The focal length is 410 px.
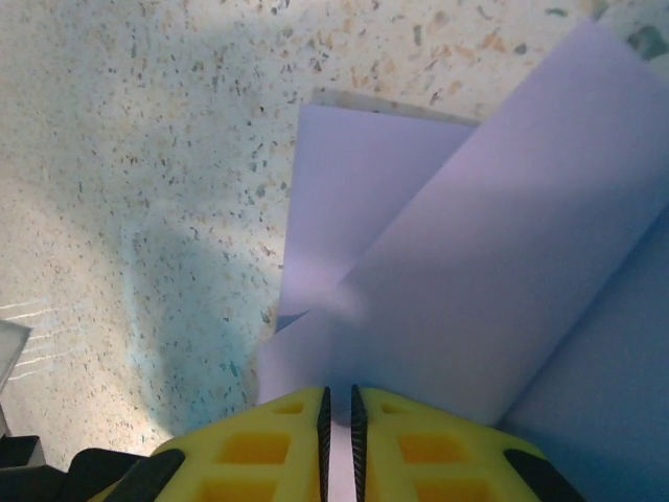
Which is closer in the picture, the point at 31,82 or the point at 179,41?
the point at 179,41

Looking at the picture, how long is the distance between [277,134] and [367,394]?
0.214 ft

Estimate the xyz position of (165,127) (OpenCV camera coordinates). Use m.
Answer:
(-0.058, -0.044, 0.138)

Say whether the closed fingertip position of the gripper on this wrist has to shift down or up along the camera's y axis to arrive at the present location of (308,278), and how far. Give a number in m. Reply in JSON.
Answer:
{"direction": "up", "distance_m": 0.029}

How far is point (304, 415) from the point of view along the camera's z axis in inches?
2.93

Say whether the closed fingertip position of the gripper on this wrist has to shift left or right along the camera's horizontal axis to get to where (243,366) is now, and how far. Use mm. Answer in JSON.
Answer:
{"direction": "left", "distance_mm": 30}

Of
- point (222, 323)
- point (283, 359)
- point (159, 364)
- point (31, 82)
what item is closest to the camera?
point (283, 359)

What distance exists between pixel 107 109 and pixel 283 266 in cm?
12.0

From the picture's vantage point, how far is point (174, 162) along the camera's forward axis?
0.453 ft

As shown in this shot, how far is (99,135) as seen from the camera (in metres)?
0.177

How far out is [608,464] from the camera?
0.063m

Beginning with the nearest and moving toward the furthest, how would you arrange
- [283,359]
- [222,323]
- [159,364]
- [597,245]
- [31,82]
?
[597,245] → [283,359] → [222,323] → [159,364] → [31,82]

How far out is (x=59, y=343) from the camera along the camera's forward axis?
0.879ft

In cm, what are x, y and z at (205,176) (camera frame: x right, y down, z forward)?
(-4.0, -2.4, 12.6)

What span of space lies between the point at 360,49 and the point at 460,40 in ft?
0.072

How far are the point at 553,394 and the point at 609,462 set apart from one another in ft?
0.040

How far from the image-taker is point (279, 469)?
58 millimetres

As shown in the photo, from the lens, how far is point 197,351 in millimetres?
145

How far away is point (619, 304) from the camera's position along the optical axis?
0.195ft

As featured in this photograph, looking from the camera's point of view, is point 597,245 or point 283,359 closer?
point 597,245

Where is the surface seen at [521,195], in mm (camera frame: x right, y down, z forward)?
(30, -10, 66)

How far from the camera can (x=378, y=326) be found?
8.7 centimetres

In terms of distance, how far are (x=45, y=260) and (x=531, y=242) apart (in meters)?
0.295

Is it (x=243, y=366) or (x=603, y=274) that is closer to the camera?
(x=603, y=274)

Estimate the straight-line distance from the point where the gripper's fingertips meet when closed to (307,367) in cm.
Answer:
1.4

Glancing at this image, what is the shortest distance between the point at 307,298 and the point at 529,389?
53mm

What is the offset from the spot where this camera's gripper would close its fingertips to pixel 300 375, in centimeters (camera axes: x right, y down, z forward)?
(-1.1, -0.4, 1.2)
